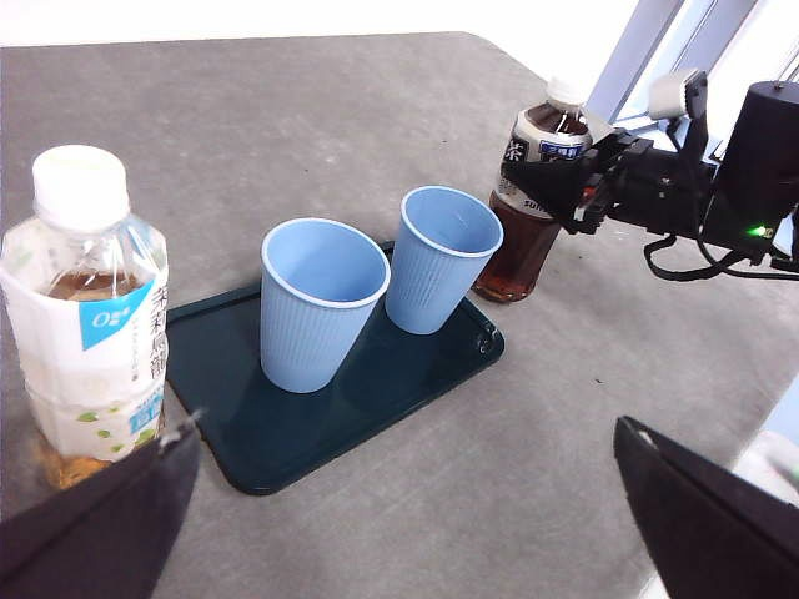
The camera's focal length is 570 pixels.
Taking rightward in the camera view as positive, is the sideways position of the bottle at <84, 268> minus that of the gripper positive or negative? negative
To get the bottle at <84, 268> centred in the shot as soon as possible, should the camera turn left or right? left
